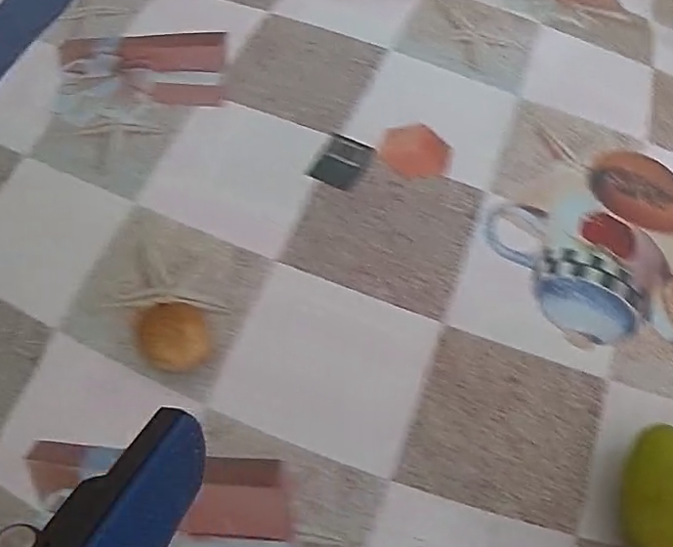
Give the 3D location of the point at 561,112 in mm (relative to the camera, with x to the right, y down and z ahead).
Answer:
(106, -77, 264)

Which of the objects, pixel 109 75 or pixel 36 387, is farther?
pixel 109 75

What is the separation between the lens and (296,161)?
9.76 inches

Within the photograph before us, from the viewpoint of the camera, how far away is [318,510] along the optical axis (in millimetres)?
185

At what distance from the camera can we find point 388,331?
21.6 centimetres

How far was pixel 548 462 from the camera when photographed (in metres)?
0.193

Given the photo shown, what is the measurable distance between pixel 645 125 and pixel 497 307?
132mm

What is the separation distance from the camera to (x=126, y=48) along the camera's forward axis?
27.7cm

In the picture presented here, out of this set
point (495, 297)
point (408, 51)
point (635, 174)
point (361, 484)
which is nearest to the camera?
point (361, 484)

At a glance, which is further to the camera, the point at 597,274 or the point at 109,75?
the point at 109,75

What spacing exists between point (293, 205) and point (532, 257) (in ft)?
0.321

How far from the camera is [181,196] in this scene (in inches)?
9.42

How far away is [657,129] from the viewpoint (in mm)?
261

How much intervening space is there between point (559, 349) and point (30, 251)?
214 millimetres

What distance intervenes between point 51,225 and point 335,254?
0.121 meters

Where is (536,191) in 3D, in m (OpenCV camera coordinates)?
(0.085, -0.035, 0.243)

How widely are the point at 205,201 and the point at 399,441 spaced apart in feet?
0.394

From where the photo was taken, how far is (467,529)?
182 mm

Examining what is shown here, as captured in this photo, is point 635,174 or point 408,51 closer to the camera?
point 635,174

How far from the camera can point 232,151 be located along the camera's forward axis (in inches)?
9.83

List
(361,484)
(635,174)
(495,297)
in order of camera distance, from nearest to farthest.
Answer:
(361,484)
(495,297)
(635,174)

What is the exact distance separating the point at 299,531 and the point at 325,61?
20.5 centimetres

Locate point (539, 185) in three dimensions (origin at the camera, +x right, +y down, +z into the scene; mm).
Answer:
(87, -38, 245)
